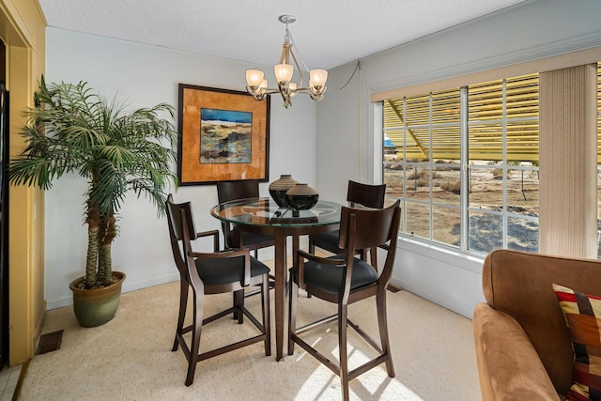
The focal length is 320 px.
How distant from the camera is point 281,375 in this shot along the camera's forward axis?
2.00m

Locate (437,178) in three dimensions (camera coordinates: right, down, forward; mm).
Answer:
(1330, -210, 3127)

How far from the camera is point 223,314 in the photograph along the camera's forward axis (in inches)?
99.5

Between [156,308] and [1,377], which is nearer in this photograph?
[1,377]

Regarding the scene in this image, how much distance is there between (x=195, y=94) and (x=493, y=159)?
297cm

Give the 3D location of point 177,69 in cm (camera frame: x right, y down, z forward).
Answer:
(-130, -137, 338)

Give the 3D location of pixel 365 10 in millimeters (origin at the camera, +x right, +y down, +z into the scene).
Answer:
(497, -1445, 2447)

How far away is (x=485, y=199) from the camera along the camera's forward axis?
2.77 metres

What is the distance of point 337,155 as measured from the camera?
417 centimetres

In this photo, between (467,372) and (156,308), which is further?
(156,308)

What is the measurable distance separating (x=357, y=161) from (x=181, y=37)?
226cm

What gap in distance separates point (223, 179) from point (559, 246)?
3143mm

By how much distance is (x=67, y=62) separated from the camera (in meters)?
2.85

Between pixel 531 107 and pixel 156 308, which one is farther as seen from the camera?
pixel 156 308

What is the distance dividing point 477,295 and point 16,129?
361 cm

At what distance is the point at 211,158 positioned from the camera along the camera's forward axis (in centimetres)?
364

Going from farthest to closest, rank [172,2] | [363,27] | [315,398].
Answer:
[363,27] → [172,2] → [315,398]

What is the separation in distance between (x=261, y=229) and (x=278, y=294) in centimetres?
45

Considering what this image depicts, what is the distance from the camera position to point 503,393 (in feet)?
3.12

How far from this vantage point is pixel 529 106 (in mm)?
2441

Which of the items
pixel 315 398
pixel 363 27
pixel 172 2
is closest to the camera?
pixel 315 398

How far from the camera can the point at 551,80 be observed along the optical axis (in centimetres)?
220

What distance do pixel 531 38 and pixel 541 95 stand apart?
1.40 ft
